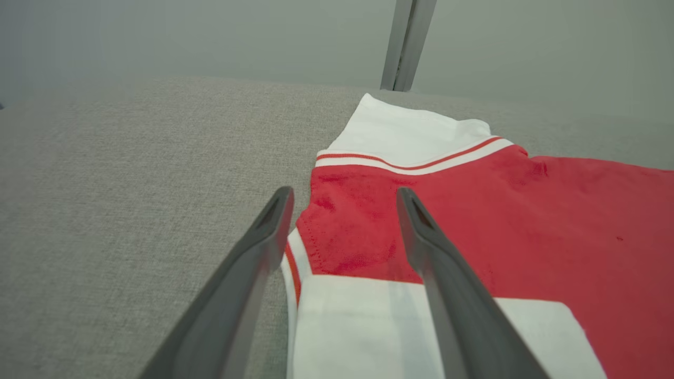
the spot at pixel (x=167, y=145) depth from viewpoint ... 8.0 in.
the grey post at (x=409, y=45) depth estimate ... 21.9 in.
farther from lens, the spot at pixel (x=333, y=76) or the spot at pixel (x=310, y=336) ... The spot at pixel (x=333, y=76).
